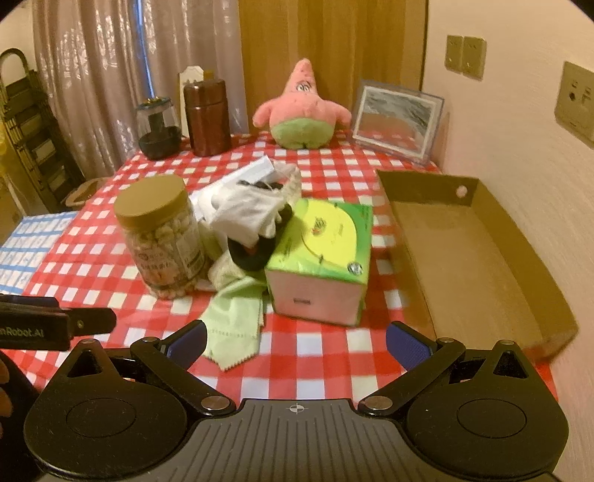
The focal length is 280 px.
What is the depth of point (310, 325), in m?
0.307
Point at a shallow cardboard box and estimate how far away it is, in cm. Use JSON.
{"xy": [479, 259], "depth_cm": 36.6}
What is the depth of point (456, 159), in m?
0.519
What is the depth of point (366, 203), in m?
0.482
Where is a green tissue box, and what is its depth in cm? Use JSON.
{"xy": [322, 256], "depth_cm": 26.8}
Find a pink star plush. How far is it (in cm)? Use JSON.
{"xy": [303, 111], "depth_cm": 58.1}
